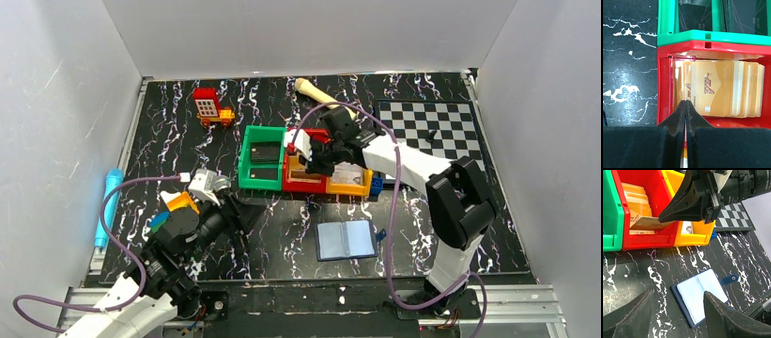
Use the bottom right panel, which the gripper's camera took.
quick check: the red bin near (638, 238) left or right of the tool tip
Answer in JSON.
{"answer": "left"}
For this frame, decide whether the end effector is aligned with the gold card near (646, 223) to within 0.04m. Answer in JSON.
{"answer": false}
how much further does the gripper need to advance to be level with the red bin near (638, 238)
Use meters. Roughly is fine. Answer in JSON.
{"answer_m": 0.17}
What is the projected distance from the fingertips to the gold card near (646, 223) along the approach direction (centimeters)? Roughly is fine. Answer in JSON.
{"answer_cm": 20}
